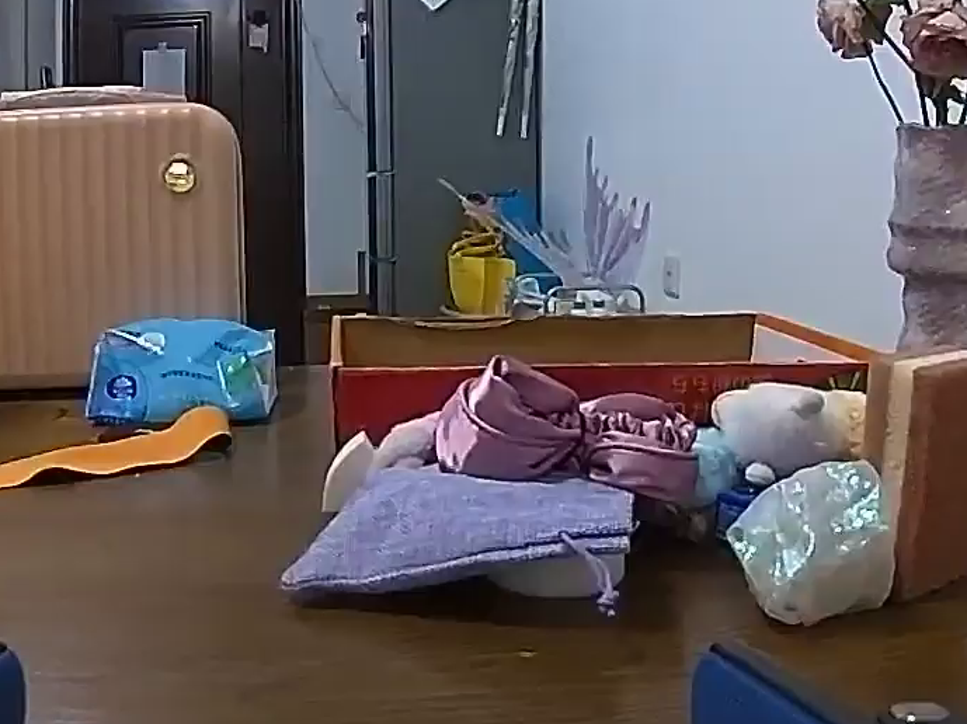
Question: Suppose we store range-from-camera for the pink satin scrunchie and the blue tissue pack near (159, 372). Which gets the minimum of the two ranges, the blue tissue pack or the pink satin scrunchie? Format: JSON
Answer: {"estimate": "the pink satin scrunchie"}

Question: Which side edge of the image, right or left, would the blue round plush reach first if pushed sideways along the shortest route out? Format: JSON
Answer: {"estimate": "right"}

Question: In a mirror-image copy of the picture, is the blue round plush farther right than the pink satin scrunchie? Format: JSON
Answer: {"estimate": "no"}

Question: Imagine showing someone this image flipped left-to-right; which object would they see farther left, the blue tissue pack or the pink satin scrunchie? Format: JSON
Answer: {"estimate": "the pink satin scrunchie"}

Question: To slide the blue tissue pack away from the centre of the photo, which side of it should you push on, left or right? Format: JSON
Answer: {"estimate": "right"}

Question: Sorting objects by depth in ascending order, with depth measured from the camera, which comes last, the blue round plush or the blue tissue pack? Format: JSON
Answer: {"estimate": "the blue tissue pack"}

